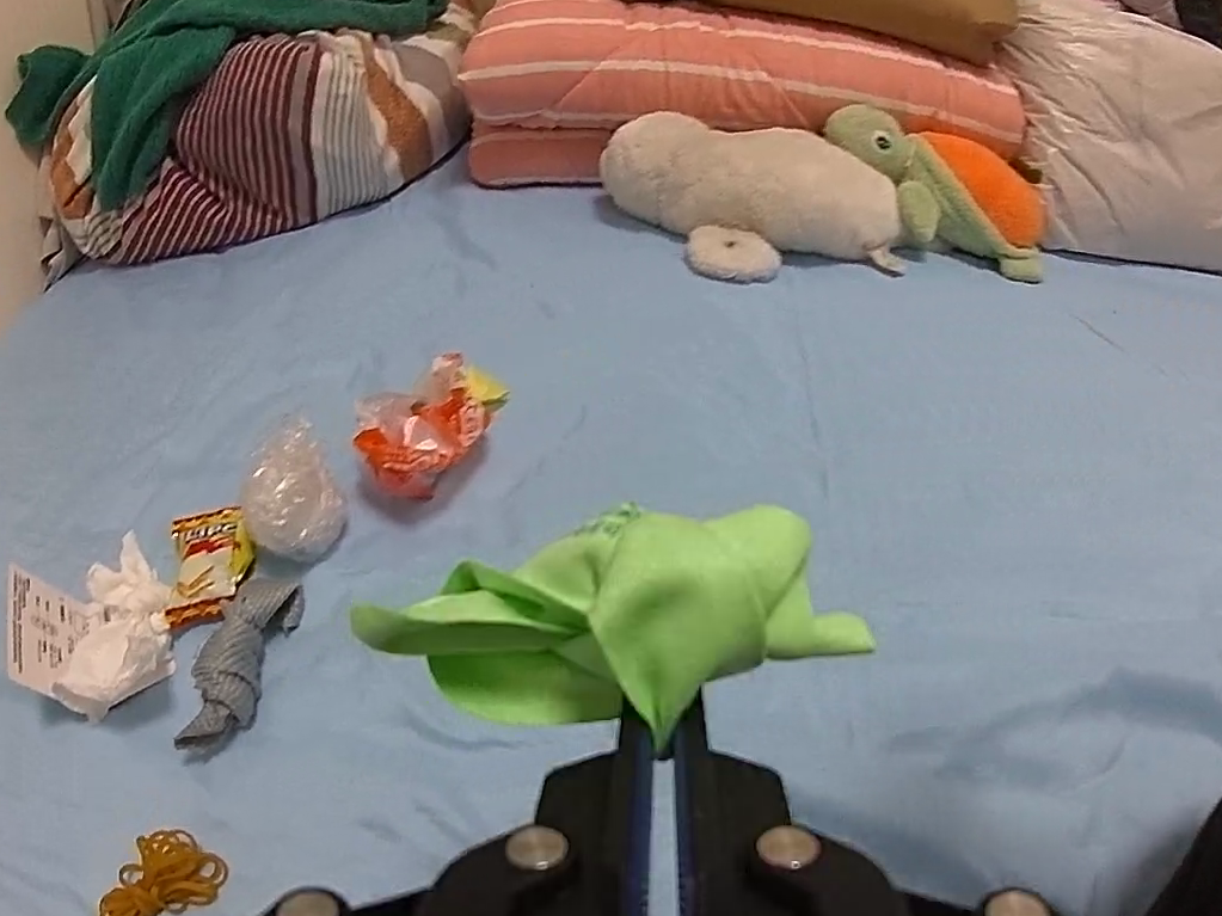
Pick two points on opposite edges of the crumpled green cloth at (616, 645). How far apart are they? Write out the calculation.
Physical size: about 3.1 cm
Edges: (577, 530), (643, 723)
Size in the image = sqrt((643 - 577)^2 + (723 - 530)^2) = 204 px
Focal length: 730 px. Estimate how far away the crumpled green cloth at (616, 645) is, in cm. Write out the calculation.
Distance = focal length * physical size / size in the image = 730 * 3.1 / 204 = 11.1 cm
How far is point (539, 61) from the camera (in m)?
0.62
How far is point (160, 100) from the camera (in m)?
0.55
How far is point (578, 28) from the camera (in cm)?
61.2
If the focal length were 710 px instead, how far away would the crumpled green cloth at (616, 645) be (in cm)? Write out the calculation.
Distance = focal length * physical size / size in the image = 710 * 3.1 / 204 = 10.8 cm
